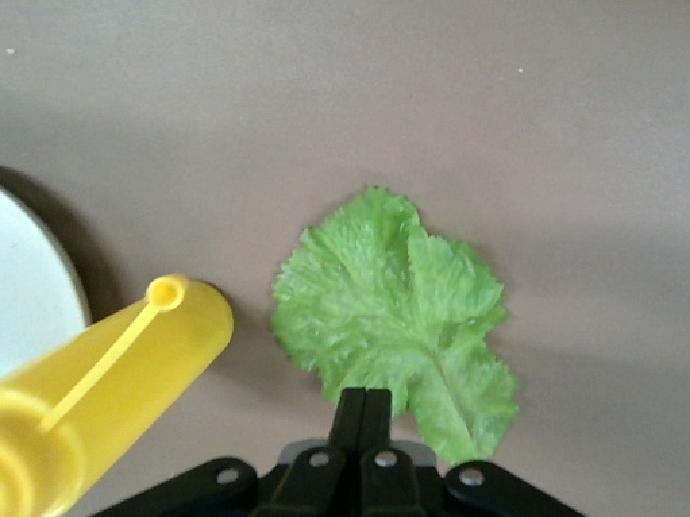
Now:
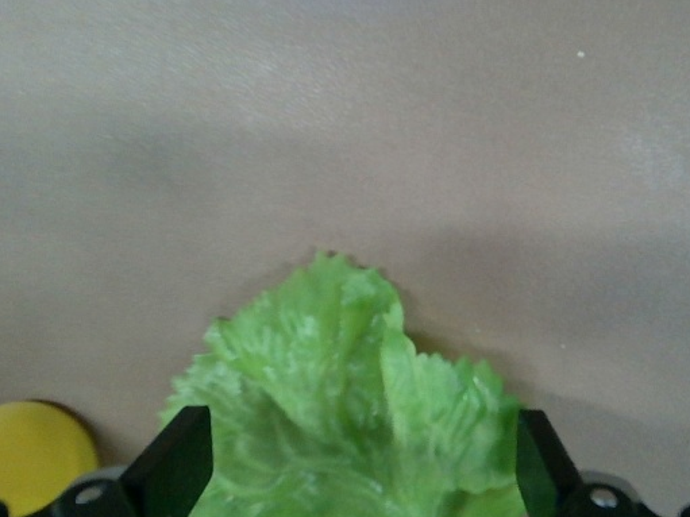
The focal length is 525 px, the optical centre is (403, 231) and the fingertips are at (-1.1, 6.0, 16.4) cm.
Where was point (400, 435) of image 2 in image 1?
[418, 285]
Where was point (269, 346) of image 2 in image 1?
[346, 237]
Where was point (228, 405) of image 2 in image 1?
[315, 278]
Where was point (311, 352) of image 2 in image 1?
[369, 241]
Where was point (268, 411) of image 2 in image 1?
[339, 280]
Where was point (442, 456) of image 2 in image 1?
[442, 297]
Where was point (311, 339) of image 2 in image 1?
[368, 233]
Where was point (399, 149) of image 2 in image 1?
[415, 125]
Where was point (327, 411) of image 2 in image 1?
[377, 275]
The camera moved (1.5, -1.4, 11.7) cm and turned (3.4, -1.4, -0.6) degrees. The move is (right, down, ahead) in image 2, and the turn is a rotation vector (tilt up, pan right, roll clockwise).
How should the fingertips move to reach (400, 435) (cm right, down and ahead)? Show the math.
Match in image 1: (418, 285)
Lens distortion: small
With the camera's turn undone = (418, 285) rotated by (-3.4, 1.4, 0.6) degrees = (430, 317)
Shift in y = 317 - 435 = -118 px
Pixels from centre = 317 - 231 = 86 px
Depth = (focal length × move down - pixels from centre × move ahead) / shift = (525 × (-1.4) - 86 × 11.7) / (-118) = (-735 - 1006.2) / (-118) = -1741.2 / (-118) = 14.8 cm
Right of the camera = (x - centre x) × depth / focal length = (400 - 403) × 14.8 / 525 = -0.1 cm
Down from the camera = (y - centre y) × depth / focal length = (435 - 231) × 14.8 / 525 = 5.8 cm
Offset = (right, down, depth) - fingertips = (-0.1, 5.8, 14.8) - (-1.1, 6.0, 16.4) = (1.0, -0.2, -1.6) cm
Between the fingers? yes
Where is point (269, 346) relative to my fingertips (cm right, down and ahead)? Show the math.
Match in image 1: (346, 237)
Lens distortion: small
With the camera's turn undone = (346, 237) rotated by (-3.4, 1.4, 0.6) degrees = (359, 268)
Shift in x = 359 - 269 = 90 px
Pixels from centre = 359 - 403 = -44 px
Depth = (focal length × move right - pixels from centre × move ahead) / shift = (525 × 1.5 - (-44) × 11.7) / 90 = (787.5 - (-514.8)) / 90 = 1302.3 / 90 = 14.5 cm
Right of the camera = (x - centre x) × depth / focal length = (269 - 403) × 14.5 / 525 = -3.7 cm
Down from the camera = (y - centre y) × depth / focal length = (346 - 231) × 14.5 / 525 = 3.2 cm
Offset = (right, down, depth) - fingertips = (-3.7, 3.2, 14.5) - (-1.1, 6.0, 16.4) = (-2.6, -2.8, -1.9) cm
Between the fingers? no
